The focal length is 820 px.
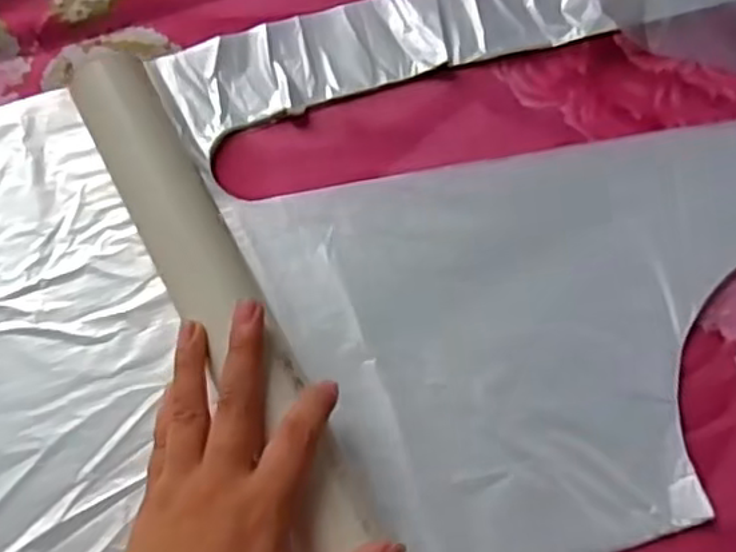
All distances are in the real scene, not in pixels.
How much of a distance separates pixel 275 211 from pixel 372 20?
0.389ft

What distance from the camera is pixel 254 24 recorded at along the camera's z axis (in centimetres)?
43.8

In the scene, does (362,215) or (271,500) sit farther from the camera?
(362,215)

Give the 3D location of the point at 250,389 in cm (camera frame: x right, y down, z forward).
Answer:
(-5.0, 4.8, 34.0)

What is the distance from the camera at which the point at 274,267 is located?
0.41 metres

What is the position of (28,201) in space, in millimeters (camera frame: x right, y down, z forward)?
(-172, -37, 402)

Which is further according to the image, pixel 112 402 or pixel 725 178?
pixel 725 178

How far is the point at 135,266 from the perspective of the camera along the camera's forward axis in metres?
0.40

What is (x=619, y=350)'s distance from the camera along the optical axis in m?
0.41

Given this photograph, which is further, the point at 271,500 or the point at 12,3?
the point at 12,3

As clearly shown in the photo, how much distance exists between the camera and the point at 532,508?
38.3 cm

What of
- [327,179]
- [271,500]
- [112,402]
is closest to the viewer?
[271,500]

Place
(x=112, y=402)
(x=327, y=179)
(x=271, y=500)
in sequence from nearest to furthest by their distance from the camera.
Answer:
(x=271, y=500), (x=112, y=402), (x=327, y=179)

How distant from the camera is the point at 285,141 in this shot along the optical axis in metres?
0.43

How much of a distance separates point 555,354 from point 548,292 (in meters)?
0.03

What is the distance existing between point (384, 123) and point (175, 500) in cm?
22.0

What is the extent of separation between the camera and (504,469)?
0.39 metres

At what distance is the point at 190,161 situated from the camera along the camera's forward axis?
39.1 cm

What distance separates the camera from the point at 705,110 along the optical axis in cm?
45.1

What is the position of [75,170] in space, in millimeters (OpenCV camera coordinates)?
(-150, -53, 410)

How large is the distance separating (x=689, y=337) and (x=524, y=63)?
165 mm

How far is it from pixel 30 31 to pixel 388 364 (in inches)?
10.05

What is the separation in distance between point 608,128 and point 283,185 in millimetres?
172
